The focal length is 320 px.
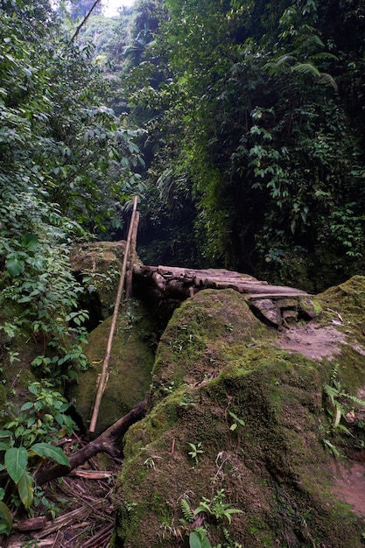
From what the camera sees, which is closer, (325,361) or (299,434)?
(299,434)

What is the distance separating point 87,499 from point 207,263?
24.9 ft

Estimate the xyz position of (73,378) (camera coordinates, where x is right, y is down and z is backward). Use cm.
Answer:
(-126, 122, -368)

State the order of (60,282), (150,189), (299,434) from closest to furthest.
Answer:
1. (299,434)
2. (60,282)
3. (150,189)

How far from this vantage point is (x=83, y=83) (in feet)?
23.6

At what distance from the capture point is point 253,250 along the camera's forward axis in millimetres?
7148

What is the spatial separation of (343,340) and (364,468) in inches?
42.4

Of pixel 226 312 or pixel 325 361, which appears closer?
pixel 325 361

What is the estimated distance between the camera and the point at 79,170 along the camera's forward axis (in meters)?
5.77

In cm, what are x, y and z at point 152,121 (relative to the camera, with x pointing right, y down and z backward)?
(-116, -595, -1232)

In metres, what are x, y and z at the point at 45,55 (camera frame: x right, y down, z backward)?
(-2.58, -4.10, -5.94)

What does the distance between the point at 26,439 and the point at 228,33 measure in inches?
369

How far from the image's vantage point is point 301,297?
3354 millimetres

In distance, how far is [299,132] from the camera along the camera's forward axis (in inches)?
251

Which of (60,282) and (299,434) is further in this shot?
(60,282)

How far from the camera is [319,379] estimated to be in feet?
7.02

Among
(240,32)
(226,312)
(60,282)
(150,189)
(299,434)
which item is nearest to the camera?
(299,434)

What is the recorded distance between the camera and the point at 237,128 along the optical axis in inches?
283

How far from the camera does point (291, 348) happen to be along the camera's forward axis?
249 centimetres

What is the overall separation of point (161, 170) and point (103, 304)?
365 inches

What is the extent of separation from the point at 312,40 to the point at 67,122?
16.1 feet

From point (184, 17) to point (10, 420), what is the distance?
33.6 feet

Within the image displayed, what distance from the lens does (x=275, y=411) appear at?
1872 mm
